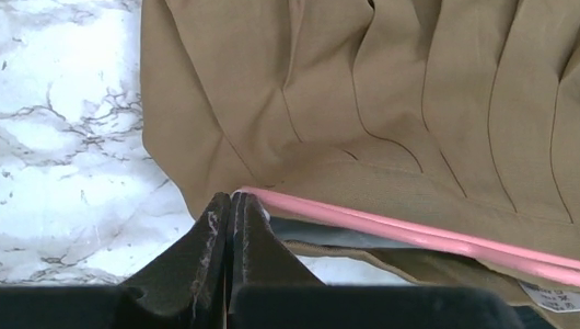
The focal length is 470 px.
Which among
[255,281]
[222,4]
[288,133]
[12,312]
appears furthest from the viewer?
[288,133]

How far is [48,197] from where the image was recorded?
0.327 m

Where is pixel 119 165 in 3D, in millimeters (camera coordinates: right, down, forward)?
(-122, 0, 332)

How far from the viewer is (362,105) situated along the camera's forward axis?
0.989ft

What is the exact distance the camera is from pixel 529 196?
30.5 cm

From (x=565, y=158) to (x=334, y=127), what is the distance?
14.9cm

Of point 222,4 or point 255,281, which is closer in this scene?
point 255,281

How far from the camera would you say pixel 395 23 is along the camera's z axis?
0.288 meters

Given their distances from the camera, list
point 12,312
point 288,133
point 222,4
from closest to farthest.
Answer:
point 12,312, point 222,4, point 288,133

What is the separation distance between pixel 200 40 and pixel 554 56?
23.1 centimetres

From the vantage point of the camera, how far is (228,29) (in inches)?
10.85

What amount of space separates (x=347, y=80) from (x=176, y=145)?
119 mm

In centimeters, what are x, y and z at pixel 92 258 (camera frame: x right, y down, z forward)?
(-14.4, 6.8, 33.9)

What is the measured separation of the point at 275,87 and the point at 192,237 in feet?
0.668

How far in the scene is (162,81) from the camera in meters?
0.298

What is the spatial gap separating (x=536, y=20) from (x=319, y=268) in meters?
0.229

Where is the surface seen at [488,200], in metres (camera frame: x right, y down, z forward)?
(0.121, 0.021, 0.299)

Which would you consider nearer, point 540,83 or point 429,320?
point 429,320

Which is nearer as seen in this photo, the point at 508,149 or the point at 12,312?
the point at 12,312

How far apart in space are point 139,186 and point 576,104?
11.91 inches

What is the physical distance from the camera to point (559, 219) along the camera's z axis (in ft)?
1.005

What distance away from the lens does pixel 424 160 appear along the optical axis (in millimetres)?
294

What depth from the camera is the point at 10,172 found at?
1.046 feet
